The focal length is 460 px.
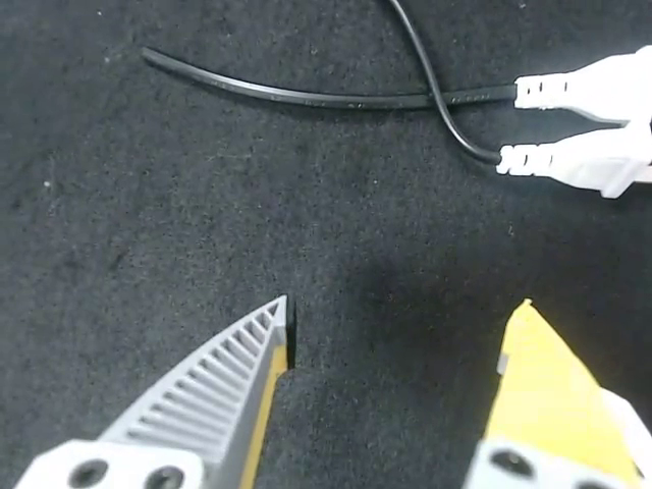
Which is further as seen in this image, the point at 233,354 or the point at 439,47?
the point at 439,47

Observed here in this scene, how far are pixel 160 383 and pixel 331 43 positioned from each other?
12.1cm

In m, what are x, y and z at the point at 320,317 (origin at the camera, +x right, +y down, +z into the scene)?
(0.002, 0.027, 0.157)

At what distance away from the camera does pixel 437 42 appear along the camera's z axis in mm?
155

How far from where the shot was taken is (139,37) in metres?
0.16

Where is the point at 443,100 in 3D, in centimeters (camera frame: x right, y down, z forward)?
(4.2, -4.5, 15.2)

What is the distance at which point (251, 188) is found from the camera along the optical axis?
15.9 cm

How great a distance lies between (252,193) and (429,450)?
105mm

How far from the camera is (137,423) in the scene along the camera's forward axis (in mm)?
83

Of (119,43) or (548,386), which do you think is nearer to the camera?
(548,386)

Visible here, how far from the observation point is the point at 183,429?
8.2cm

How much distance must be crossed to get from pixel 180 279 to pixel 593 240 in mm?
138

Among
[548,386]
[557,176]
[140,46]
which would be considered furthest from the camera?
[140,46]

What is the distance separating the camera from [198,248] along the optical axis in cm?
16.1

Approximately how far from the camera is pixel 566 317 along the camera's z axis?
151 millimetres

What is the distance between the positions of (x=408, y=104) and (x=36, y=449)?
17.7 cm

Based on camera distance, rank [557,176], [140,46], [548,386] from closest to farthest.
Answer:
[548,386] < [557,176] < [140,46]

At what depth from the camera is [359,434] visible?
15.6 cm

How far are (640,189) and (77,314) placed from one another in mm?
194

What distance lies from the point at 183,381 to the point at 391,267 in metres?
0.08

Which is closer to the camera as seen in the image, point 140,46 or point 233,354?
point 233,354

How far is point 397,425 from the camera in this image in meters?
0.15

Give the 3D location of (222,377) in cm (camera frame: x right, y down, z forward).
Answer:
(-1.9, 2.9, 9.6)
